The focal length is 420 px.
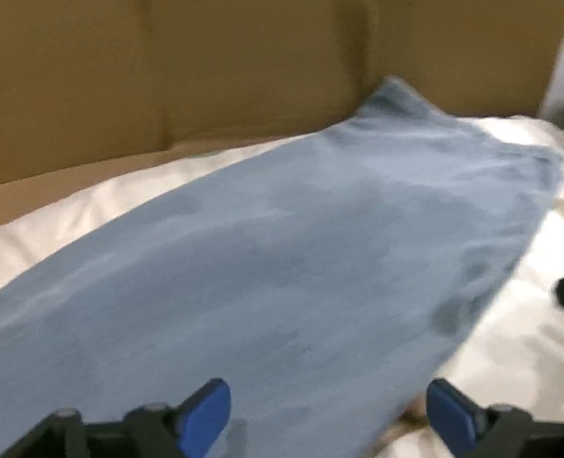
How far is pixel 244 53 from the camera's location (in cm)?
37.4

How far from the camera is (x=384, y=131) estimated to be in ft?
1.187

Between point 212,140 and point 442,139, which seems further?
point 212,140

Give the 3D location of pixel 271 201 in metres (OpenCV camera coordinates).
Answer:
(-0.007, -0.019, 0.280)

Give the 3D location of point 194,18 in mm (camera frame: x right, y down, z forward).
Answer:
(-85, -201, 350)

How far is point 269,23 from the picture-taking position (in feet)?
1.167

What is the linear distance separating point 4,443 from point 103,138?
34.2 cm

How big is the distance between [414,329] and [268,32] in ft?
0.996

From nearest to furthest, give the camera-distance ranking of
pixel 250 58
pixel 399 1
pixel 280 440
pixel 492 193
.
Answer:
pixel 280 440
pixel 492 193
pixel 399 1
pixel 250 58

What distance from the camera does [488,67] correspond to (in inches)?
13.84

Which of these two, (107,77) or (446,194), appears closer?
(446,194)

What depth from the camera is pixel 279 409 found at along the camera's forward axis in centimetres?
16.1

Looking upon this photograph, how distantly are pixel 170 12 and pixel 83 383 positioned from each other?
12.82 inches

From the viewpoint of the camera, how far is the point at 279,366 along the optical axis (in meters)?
0.178

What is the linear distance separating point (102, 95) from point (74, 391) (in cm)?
31.9

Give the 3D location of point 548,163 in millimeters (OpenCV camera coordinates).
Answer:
(213, -62, 285)

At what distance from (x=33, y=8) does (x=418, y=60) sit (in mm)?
386

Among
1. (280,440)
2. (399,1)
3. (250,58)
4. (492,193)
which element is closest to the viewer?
(280,440)

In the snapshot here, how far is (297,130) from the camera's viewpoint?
1.376 feet

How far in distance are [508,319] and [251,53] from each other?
1.045 ft

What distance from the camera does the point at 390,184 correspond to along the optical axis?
11.04 inches

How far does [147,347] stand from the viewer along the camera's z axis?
195mm

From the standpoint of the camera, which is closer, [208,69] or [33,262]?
[33,262]
